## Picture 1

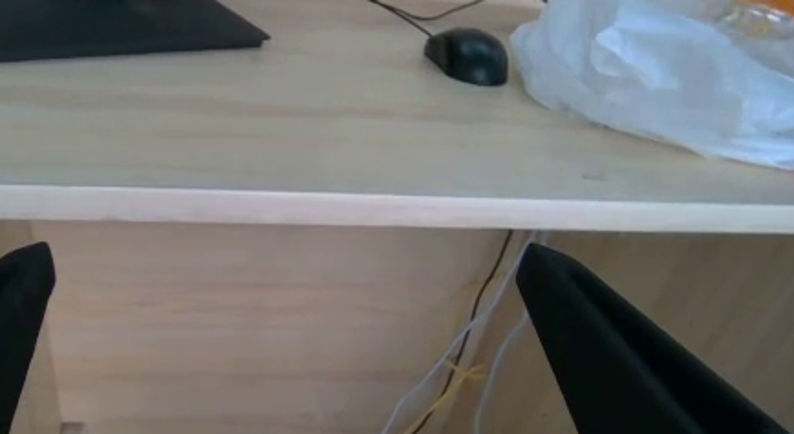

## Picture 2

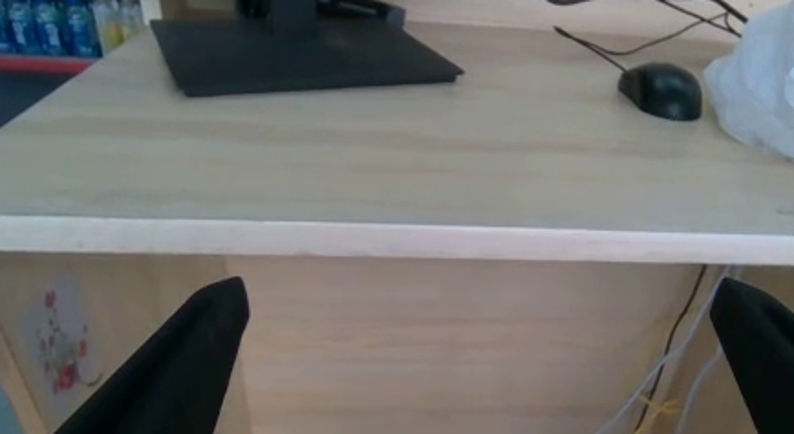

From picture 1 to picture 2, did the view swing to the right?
no
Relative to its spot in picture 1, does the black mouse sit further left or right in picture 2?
right
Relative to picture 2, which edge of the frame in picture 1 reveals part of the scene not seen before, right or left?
right
